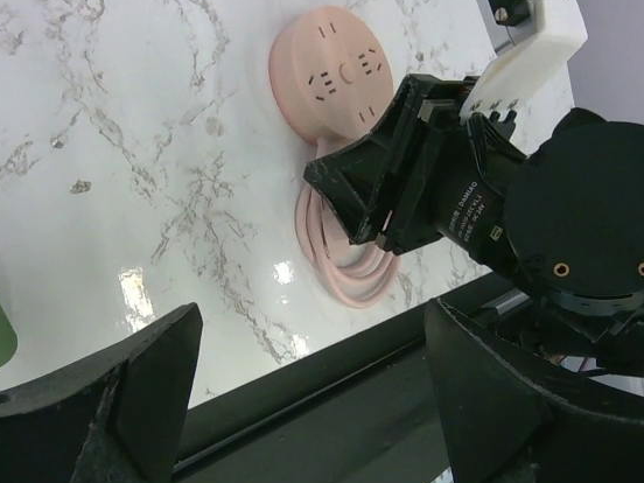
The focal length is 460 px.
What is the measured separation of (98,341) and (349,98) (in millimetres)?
234

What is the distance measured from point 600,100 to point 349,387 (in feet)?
2.072

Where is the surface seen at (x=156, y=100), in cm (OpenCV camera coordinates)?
(-10.0, -8.5, 27.8)

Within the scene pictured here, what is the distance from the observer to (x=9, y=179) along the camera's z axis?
22.5 cm

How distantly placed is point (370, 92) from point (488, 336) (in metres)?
0.279

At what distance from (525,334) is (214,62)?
1.362 feet

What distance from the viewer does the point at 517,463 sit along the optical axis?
0.080 meters

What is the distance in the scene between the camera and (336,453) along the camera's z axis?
33.3 centimetres

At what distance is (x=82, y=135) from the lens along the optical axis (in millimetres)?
249

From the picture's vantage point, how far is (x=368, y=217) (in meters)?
0.268

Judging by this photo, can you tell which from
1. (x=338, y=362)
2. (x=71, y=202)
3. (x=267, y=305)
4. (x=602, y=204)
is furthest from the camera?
(x=338, y=362)

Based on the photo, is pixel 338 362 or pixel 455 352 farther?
pixel 338 362

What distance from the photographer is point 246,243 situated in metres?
0.307

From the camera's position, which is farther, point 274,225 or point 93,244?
point 274,225

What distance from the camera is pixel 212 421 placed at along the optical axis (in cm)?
28.0

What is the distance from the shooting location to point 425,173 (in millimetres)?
235

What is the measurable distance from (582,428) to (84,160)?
0.259 metres

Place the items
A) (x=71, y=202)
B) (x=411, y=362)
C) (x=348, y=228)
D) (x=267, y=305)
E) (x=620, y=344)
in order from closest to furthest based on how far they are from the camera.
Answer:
(x=71, y=202), (x=348, y=228), (x=267, y=305), (x=411, y=362), (x=620, y=344)

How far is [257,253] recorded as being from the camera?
1.021 ft

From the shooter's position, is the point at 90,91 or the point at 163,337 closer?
the point at 163,337

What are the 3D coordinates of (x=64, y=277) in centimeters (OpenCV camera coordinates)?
(-13.5, 1.9, 23.6)

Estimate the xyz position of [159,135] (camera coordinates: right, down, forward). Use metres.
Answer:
(-0.098, -0.064, 0.276)

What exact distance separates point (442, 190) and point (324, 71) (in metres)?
0.141
